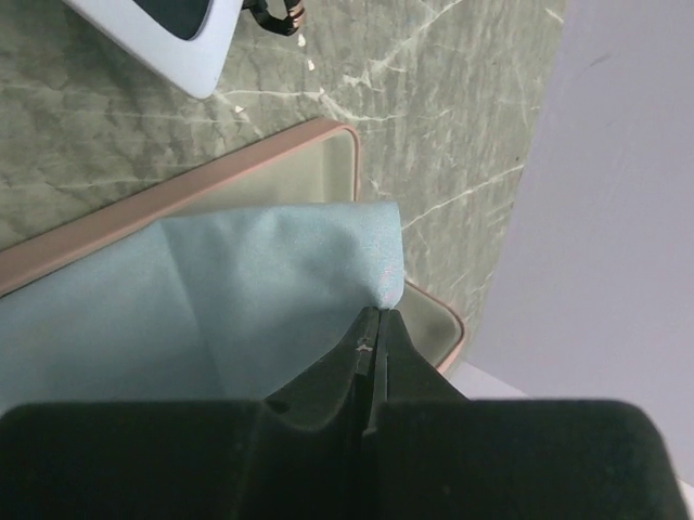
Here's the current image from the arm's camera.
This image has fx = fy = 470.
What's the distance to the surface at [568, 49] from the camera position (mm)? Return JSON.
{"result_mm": 422}
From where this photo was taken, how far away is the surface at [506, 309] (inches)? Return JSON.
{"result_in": 25.1}
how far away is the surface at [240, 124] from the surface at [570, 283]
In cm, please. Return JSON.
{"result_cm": 50.2}
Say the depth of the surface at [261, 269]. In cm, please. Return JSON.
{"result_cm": 16.1}
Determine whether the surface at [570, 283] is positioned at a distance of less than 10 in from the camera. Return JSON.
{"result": false}
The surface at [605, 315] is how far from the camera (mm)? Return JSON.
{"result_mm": 541}
